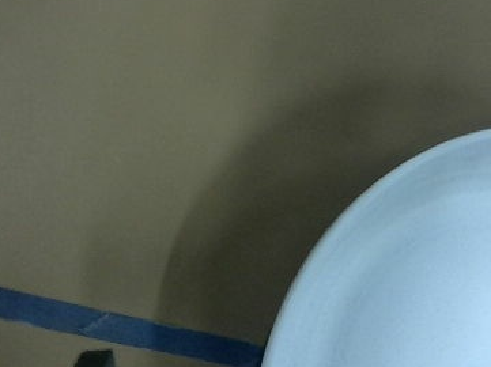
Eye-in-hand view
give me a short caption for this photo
a pale round dish resting on a brown surface marked with blue tape.
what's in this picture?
a whitish, rounded dish is partly in view at the right, casting a shadow on a brown surface with a strip of blue tape and a small dark object at the bottom edge.
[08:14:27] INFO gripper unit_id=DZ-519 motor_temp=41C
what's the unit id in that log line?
DZ-519
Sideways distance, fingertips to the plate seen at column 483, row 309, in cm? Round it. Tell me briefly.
Roughly 9 centimeters right.
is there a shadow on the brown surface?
yes, there is
